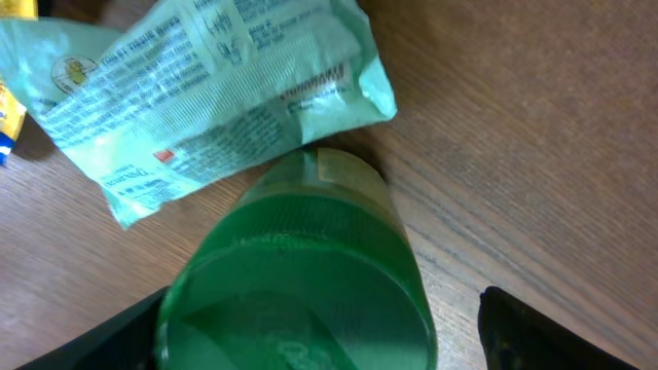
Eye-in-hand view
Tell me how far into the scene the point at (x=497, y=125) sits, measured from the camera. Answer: Around 13.9 centimeters.
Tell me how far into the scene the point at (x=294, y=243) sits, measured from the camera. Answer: Around 6.6 centimeters.
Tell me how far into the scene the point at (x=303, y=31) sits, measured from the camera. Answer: Around 9.7 centimeters.
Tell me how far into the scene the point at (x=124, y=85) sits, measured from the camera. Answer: Around 9.5 centimeters.
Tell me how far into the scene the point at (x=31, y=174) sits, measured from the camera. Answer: Around 15.7 centimeters.
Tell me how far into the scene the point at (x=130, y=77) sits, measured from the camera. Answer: Around 9.4 centimeters.
